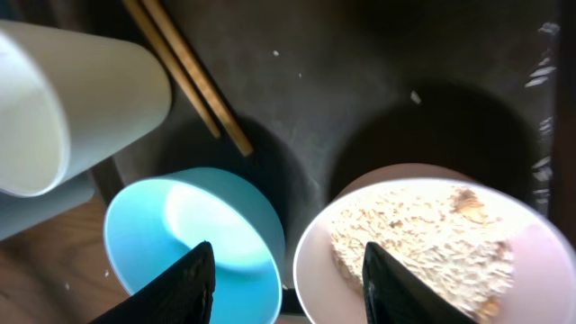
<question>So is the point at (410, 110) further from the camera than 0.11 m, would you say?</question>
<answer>yes</answer>
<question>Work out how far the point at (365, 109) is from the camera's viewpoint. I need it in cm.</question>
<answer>15.8 cm</answer>
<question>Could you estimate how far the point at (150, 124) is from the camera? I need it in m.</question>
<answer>0.177 m</answer>
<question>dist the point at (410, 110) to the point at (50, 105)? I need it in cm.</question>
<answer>16.0 cm</answer>
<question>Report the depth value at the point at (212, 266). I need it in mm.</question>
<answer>95 mm</answer>
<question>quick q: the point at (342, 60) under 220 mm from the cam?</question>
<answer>yes</answer>
